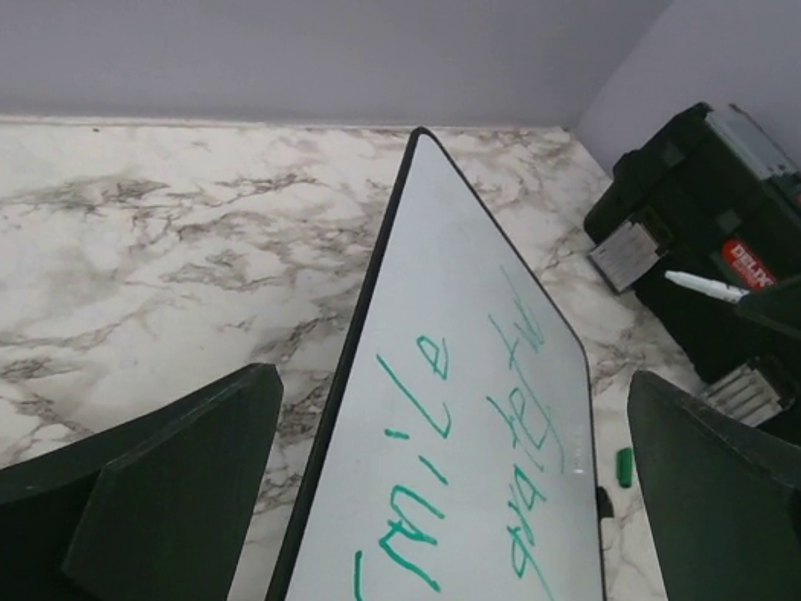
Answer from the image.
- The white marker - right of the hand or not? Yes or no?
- yes
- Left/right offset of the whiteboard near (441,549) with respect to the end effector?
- From here, 0.8 cm to the left.
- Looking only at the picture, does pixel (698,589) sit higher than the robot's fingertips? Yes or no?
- No.
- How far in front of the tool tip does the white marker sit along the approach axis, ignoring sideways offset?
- Around 18.8 cm forward.
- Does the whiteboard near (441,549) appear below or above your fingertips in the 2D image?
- The whiteboard near (441,549) appears below the fingertips in the 2D image.
